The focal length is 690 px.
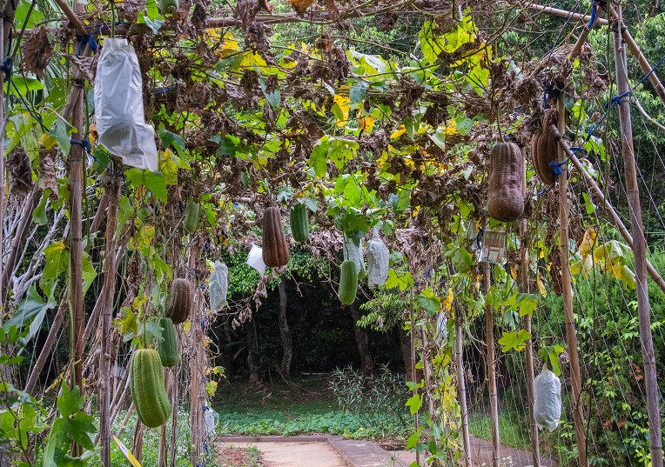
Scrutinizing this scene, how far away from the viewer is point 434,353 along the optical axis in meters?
5.56

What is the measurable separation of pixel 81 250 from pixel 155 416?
84 centimetres

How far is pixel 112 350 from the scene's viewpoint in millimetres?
4077

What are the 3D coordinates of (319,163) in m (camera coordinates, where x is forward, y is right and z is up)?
(3.43, -0.07, 0.35)

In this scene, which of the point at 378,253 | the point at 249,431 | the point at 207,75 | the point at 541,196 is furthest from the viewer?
the point at 249,431

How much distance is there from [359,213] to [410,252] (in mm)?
1381

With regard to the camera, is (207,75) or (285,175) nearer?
(207,75)

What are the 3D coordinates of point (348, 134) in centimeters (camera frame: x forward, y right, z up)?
(415, 10, 60)

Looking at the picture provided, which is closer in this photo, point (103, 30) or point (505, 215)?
point (103, 30)

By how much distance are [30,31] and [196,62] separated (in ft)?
2.19

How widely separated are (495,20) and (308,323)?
1363 cm

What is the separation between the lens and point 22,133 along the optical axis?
2160mm

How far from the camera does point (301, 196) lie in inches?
175

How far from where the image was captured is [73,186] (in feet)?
7.47

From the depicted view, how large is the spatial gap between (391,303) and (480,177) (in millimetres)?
5114

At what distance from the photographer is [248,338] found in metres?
15.3

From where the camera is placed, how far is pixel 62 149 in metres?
2.10

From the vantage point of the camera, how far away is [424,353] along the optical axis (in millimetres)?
5613

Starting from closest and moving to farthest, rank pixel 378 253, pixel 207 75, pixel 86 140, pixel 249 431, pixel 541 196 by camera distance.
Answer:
pixel 86 140 → pixel 207 75 → pixel 541 196 → pixel 378 253 → pixel 249 431

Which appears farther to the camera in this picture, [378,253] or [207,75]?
[378,253]

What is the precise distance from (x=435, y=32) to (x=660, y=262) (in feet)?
16.2

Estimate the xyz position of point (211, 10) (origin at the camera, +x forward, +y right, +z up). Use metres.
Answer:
(2.67, -0.47, 0.87)

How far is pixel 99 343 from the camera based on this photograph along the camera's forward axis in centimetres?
357
